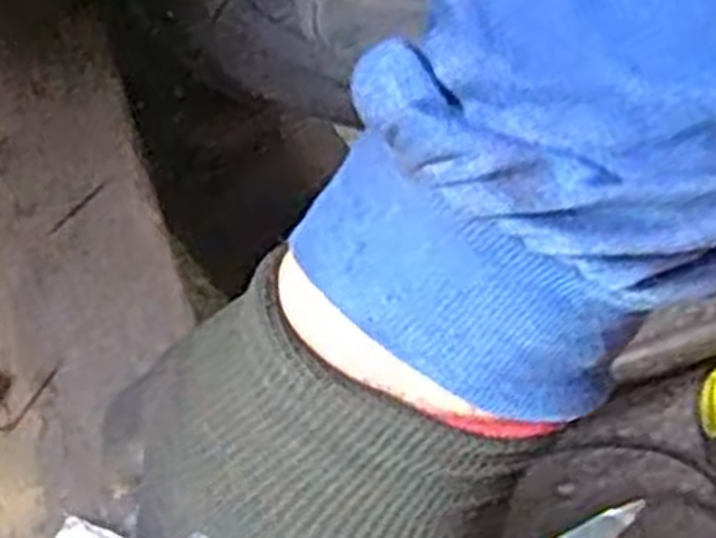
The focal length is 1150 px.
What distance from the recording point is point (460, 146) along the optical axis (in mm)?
218

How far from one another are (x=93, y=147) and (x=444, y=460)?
0.225m

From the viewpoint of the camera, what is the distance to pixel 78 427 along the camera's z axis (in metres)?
0.387

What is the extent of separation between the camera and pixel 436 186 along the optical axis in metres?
0.224

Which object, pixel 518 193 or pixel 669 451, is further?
pixel 669 451

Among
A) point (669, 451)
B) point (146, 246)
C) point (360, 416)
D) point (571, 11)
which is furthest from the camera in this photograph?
point (669, 451)

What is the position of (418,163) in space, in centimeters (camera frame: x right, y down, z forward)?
(1.1, -2.0, 22.4)

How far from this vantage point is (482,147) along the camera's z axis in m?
0.217

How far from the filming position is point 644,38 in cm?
21.4

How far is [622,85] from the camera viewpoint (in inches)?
8.50

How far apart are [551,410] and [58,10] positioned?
0.272 m

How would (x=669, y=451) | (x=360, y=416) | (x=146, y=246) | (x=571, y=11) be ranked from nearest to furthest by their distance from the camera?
(x=571, y=11), (x=360, y=416), (x=146, y=246), (x=669, y=451)

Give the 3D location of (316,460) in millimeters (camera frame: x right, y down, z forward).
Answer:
(-9, 43, 252)

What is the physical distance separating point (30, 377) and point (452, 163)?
225 mm

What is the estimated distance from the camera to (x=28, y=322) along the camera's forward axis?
399mm

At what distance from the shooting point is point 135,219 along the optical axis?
414 mm

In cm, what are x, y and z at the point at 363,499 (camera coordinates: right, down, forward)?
(0.1, 5.1, 25.4)

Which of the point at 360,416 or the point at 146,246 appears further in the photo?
the point at 146,246

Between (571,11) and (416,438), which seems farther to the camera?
(416,438)

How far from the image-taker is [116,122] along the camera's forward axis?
1.384 feet

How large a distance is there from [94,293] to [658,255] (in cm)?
23.5

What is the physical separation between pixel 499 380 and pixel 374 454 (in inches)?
1.24

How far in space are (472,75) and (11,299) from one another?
23.3cm
